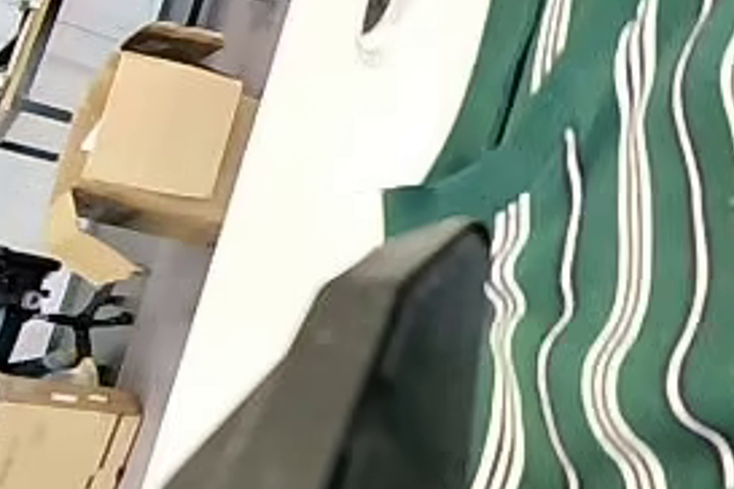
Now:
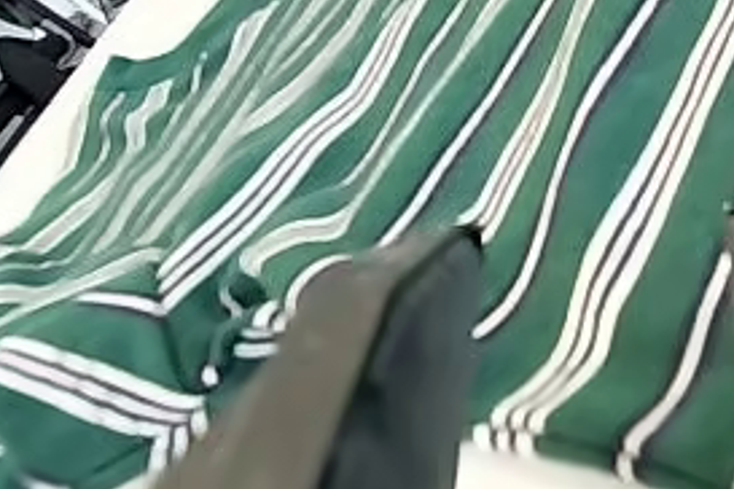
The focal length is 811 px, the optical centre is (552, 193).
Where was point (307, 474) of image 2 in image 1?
on the gripper
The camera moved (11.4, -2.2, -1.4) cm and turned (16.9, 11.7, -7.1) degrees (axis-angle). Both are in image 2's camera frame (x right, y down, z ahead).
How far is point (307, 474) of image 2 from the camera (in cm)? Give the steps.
Match in image 1: it moves with the camera, so can't triangulate
Estimated depth ≈ 5.5 cm
